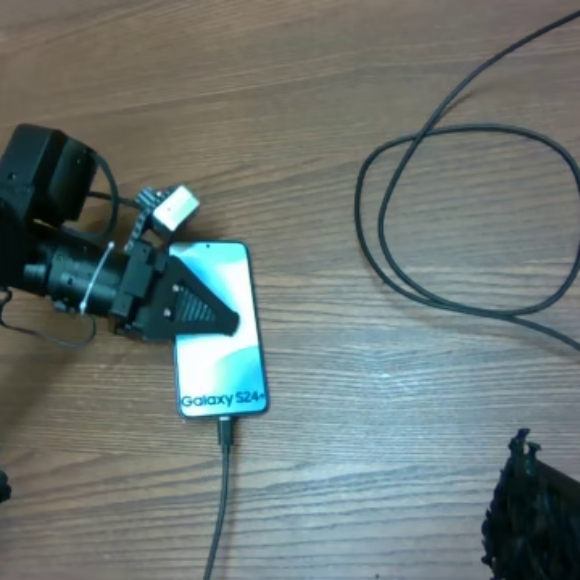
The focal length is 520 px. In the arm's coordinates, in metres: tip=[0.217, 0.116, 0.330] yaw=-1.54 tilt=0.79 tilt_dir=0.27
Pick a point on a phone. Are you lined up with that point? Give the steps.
Phone: at (221, 363)
Going straight down, the gripper lands at: (347, 471)
Gap right in the picture ≈ -0.101 m
Gap up in the picture ≈ 0.086 m
Picture right, in the arm's axes = (cos(yaw), sin(yaw)) = (cos(-1.54), sin(-1.54)) = (0.031, -1.000)
Picture up, in the arm's axes = (-sin(yaw), cos(yaw)) = (1.000, 0.031)
Move = gap right * picture right + gap up * picture up = -0.101 * (0.031, -1.000) + 0.086 * (1.000, 0.031) = (0.083, 0.104) m
New position = tip + move = (0.217, 0.116) + (0.083, 0.104) = (0.300, 0.220) m
Length of the move = sqrt(0.083^2 + 0.104^2) = 0.133 m
Lined up (within 0.02 m)? 0.133 >= 0.02, so no
